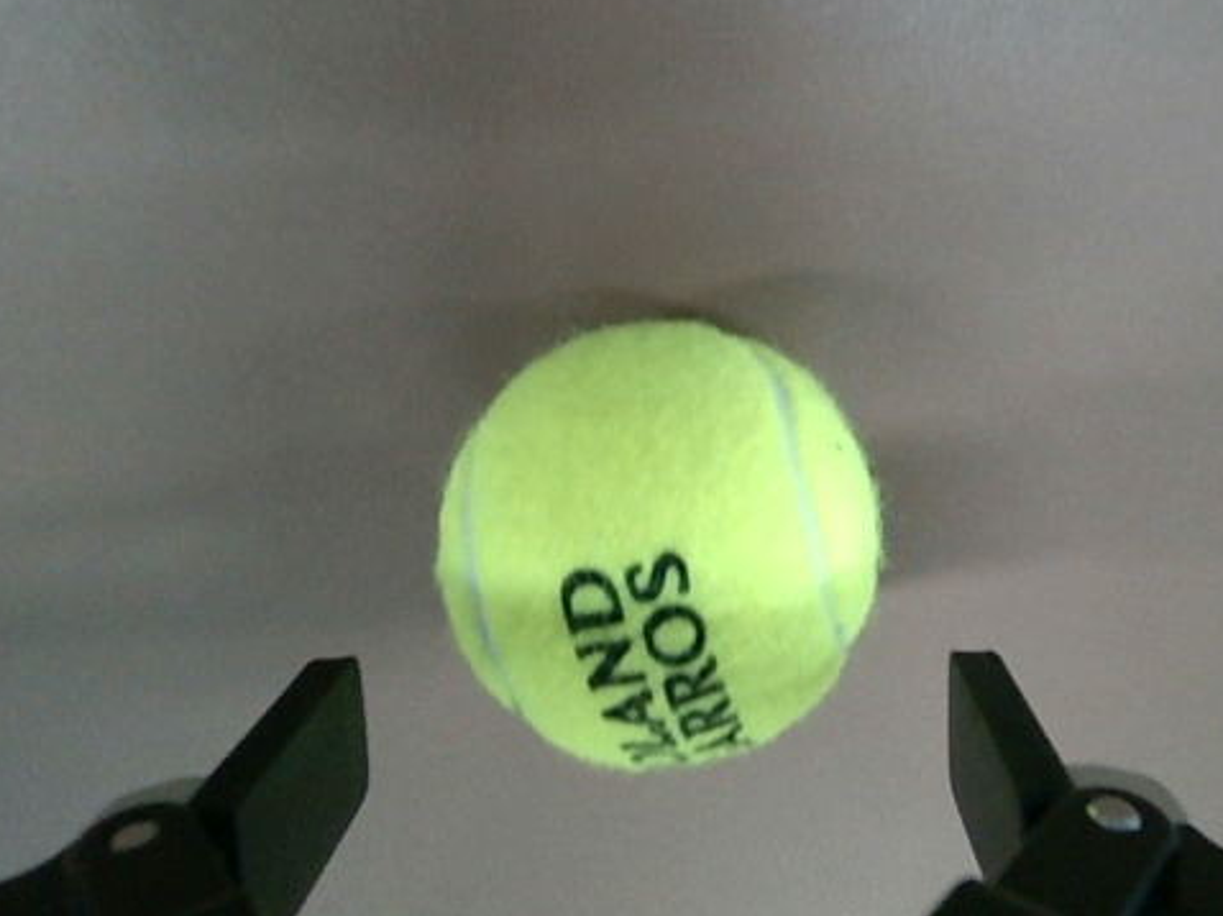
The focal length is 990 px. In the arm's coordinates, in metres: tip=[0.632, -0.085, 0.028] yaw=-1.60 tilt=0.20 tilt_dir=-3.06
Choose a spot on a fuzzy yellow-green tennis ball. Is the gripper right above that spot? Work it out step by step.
Fuzzy yellow-green tennis ball: pixel (661, 518)
Spot straight below the gripper: (657, 671)
Offset right in the picture ≈ 0.003 m
Offset up in the picture ≈ 0.042 m
Picture right, in the arm's axes = (cos(yaw), sin(yaw)) = (cos(-1.60), sin(-1.60)) = (-0.029, -1.000)
Picture up, in the arm's axes = (-sin(yaw), cos(yaw)) = (1.000, -0.029)
Move = offset right × picture right + offset up × picture up = 0.003 × (-0.029, -1.000) + 0.042 × (1.000, -0.029) = (0.042, -0.004) m
New position = tip + move = (0.632, -0.085) + (0.042, -0.004) = (0.674, -0.089) m
Length of the move = √(0.042² + (-0.004)²) = 0.042 m
Lined up (within 0.02 m)? 0.042 ≥ 0.02, so no
